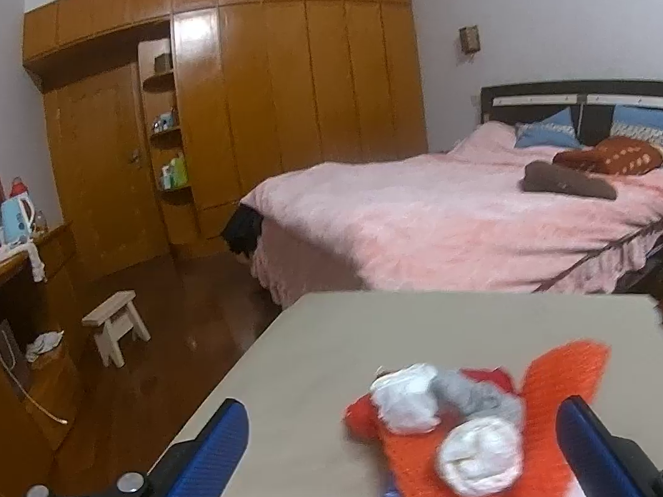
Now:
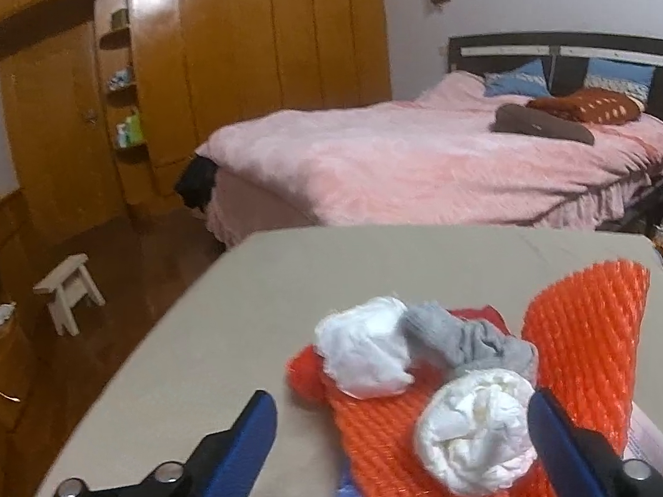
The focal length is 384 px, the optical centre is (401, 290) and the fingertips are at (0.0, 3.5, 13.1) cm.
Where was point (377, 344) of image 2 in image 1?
[415, 399]
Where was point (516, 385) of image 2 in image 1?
[501, 427]
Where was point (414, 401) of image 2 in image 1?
[438, 436]
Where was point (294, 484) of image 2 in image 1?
[351, 494]
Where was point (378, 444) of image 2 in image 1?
[413, 464]
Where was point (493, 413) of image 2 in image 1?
[484, 444]
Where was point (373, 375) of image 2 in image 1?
[412, 419]
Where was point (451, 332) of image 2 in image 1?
[463, 392]
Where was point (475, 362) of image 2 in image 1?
[479, 412]
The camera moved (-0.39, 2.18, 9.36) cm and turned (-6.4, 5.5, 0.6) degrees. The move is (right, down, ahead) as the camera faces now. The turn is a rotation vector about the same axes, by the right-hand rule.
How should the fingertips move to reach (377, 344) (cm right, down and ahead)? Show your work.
Match in image 1: (415, 399)
Lens distortion: too large to triangulate
Estimated depth ≈ 18.2 cm
Right of the camera = (x − centre x) × depth / focal length = (377 − 401) × 18.2 / 384 = -1.1 cm
Down from the camera = (y − centre y) × depth / focal length = (344 − 290) × 18.2 / 384 = 2.6 cm
From the fingertips = (right, down, depth) − fingertips = (-1.1, 2.6, 18.2) − (0.0, 3.5, 13.1) = (-1.1, -0.9, 5.1) cm
Would the fingertips close on that exact spot? no
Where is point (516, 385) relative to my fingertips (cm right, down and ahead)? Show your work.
Match in image 1: (501, 427)
Lens distortion: too large to triangulate
Estimated depth ≈ 14.3 cm
Right of the camera ≈ 4.5 cm
Down from the camera ≈ 3.7 cm
From the fingertips = (right, down, depth) − fingertips = (4.5, 3.7, 14.3) − (0.0, 3.5, 13.1) = (4.5, 0.2, 1.2) cm
Would the fingertips close on that exact spot? maybe
